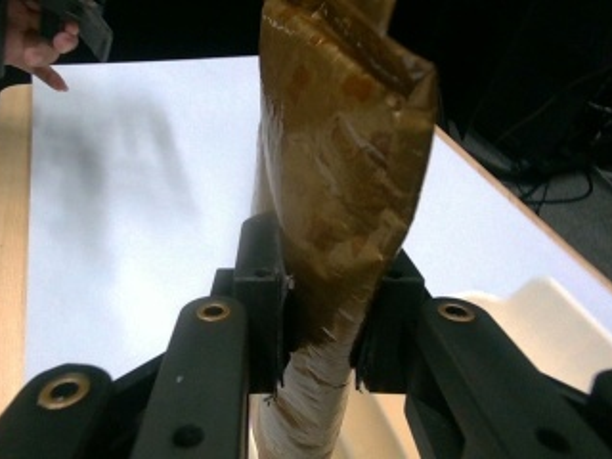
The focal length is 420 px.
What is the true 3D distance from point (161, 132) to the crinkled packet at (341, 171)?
Approx. 47.6cm.
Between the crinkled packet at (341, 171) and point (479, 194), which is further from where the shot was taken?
Point (479, 194).
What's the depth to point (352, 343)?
Approx. 8.1cm.
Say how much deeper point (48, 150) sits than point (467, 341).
Approx. 36.6cm.
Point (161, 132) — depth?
Approx. 49.0cm.
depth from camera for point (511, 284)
Approx. 40.5cm.
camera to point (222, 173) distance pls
Approx. 45.4cm.
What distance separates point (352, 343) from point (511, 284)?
Approx. 37.2cm.
